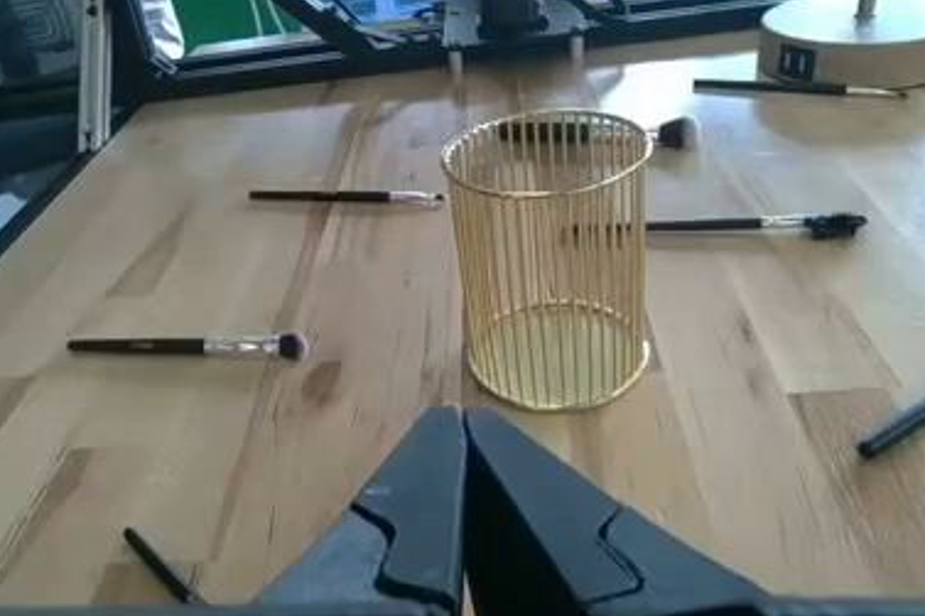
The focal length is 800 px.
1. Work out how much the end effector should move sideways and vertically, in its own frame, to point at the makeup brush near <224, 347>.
98 millimeters to the left, 108 millimeters down.
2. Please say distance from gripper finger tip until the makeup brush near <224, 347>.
Roughly 311 millimeters.
